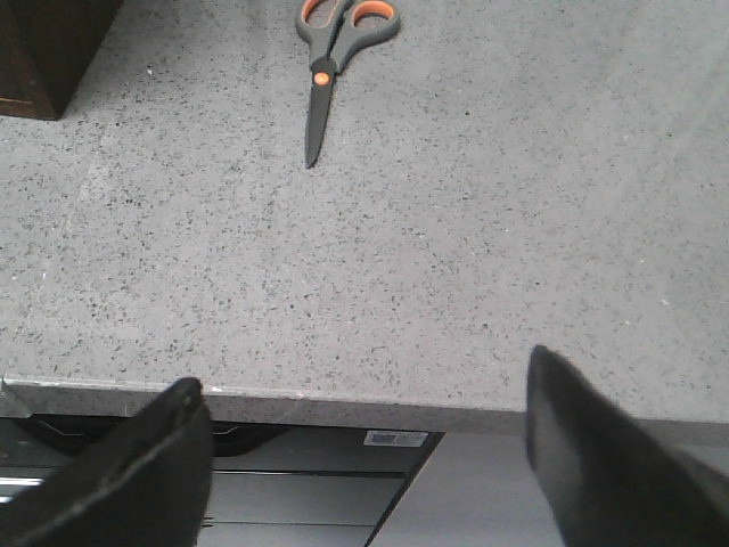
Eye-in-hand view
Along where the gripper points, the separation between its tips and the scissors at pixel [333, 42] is 14 inches.
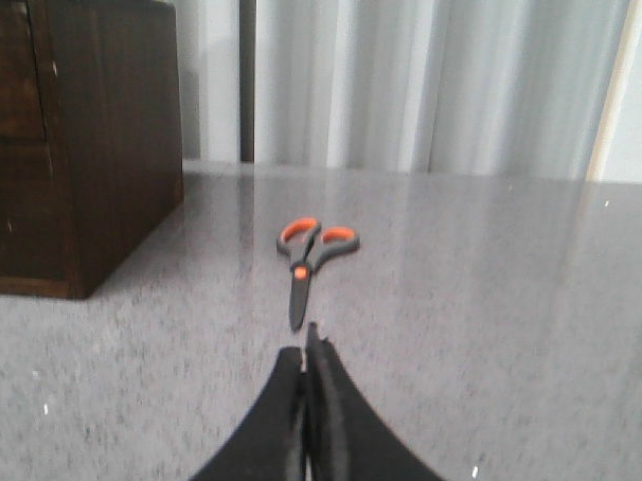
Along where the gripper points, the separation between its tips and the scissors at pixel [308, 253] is 14 inches.
